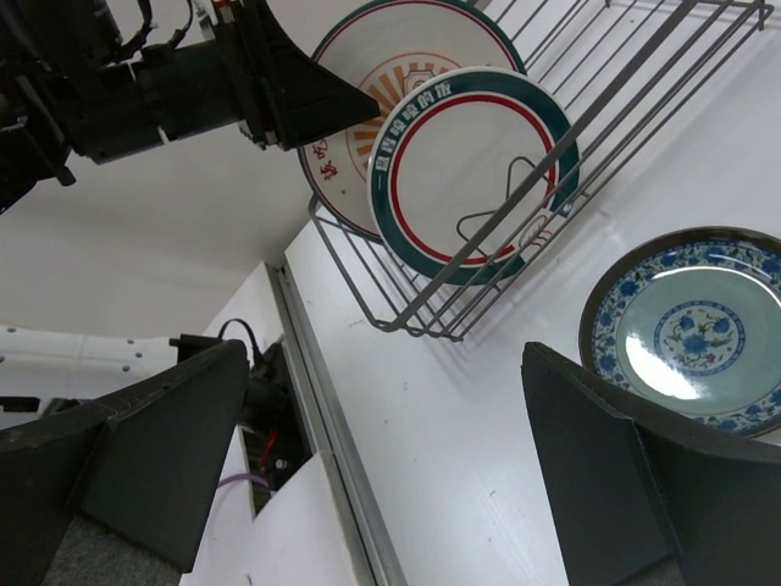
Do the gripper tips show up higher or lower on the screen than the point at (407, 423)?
Higher

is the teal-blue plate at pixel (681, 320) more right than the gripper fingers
Yes

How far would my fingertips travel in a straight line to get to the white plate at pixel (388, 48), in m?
0.294 metres

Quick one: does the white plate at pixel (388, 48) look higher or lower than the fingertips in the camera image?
Higher

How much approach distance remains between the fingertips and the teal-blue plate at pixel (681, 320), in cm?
11.7 centimetres

